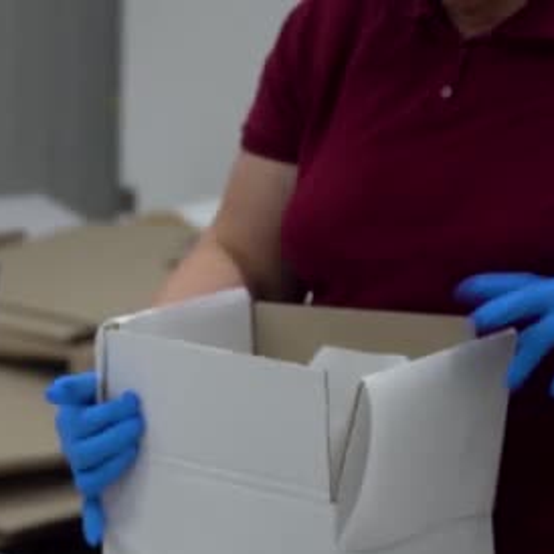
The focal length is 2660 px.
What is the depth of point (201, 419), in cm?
175.1
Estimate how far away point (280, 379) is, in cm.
170.6
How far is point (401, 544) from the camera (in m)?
1.736
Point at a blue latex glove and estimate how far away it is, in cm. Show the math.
Location: (96, 441)
Endpoints: (87, 373), (100, 542)
Apparent size = √((100 − 87)² + (542 − 373)²) = 169 px
Physical size ≈ 11.4 cm
Depth = focal length × physical size ÷ apparent size = 2660 × 11.4 ÷ 169 = 179.4 cm
